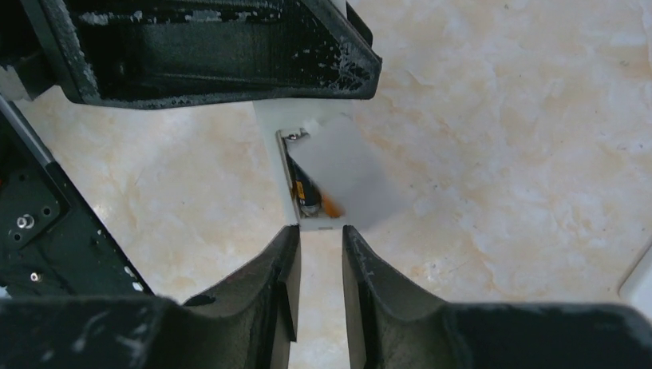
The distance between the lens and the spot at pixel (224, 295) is 3.0 inches.
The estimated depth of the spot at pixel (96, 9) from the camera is 3.2 inches.
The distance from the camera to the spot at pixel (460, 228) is 11.3 inches.
